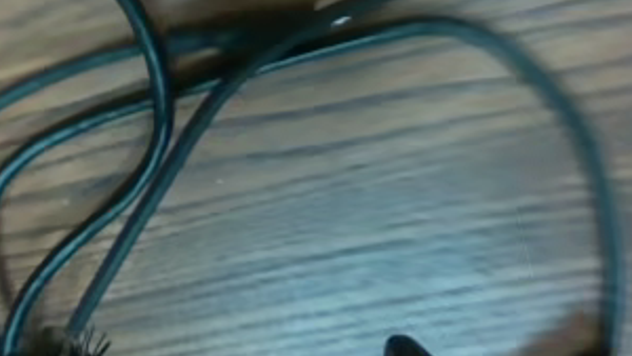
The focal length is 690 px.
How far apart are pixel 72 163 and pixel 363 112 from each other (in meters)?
0.07

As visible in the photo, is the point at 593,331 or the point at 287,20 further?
the point at 593,331

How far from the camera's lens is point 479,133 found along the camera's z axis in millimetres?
168

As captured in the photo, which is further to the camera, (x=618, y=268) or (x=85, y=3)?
(x=618, y=268)

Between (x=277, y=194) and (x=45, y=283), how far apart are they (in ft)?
0.22

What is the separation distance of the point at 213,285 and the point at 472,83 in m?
0.08

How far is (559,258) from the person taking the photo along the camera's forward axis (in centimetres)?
18.0

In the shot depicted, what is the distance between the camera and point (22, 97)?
0.16 m

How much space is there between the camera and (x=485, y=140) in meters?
0.17

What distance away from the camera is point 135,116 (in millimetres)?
166

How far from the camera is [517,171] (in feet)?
0.56

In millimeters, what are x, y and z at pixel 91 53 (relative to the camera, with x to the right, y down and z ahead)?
(-54, -30, 159)

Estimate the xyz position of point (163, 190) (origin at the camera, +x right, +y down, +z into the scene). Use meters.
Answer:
(-0.039, 0.003, 0.171)

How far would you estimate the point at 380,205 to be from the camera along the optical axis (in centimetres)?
17.5

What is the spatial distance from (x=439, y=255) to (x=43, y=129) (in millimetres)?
105

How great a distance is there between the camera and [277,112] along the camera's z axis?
0.17 metres

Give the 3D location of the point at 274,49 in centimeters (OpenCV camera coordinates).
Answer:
(-1.0, -3.0, 15.6)

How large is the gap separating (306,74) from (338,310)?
64 millimetres

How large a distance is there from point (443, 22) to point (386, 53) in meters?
0.01

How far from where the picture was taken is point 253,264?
0.593ft
